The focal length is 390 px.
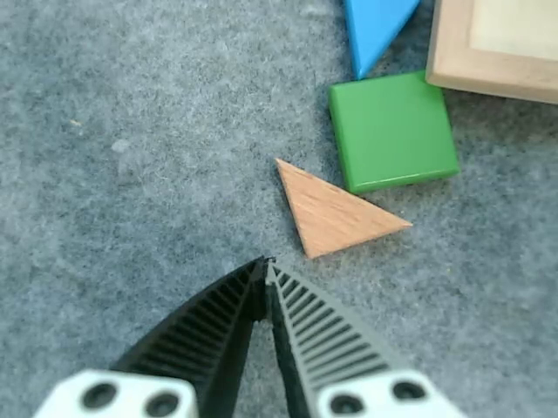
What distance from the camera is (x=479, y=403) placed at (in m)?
0.128

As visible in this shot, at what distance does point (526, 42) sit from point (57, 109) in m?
0.163

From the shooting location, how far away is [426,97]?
127mm

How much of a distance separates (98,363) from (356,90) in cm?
12.7

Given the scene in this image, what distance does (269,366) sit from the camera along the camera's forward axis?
13.2cm

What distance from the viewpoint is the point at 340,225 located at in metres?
0.125

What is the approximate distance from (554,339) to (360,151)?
8.7cm

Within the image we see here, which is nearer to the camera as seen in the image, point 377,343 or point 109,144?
point 377,343

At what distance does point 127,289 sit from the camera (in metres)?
0.137

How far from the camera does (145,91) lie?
0.141 meters

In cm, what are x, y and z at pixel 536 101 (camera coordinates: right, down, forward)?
(8.7, -3.6, 13.3)

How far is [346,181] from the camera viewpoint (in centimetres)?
12.8

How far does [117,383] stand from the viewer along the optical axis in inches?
2.83

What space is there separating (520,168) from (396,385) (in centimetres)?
9.5

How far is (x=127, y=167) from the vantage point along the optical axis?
0.140 metres

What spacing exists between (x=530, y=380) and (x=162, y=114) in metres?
0.152

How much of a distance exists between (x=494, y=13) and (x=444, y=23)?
0.81 inches

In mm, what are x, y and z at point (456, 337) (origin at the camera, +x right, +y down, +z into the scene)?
(58, 42, 129)

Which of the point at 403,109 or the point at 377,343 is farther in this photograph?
the point at 403,109

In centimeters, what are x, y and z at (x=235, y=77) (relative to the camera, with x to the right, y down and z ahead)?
(-1.5, -4.6, 13.9)
